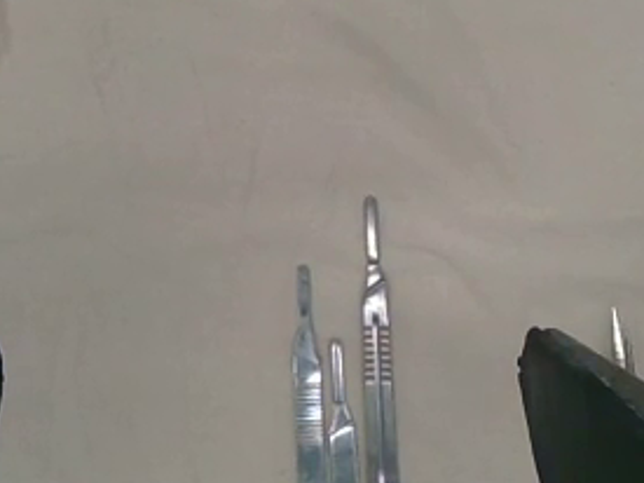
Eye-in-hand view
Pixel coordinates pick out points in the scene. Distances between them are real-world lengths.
The vector from the spot at (591,167) to the spot at (387,317) has a length of 8.8 cm.
From the lens, the spot at (591,167) is about 31.6 cm away.
The picture puts the spot at (55,188) at a depth of 33.4 cm.
Of the spot at (558,327) and the spot at (553,397), the more remote from the camera is the spot at (558,327).
The spot at (387,317) is at a depth of 32.8 cm.
The camera sees the spot at (254,116) at a depth of 32.4 cm.
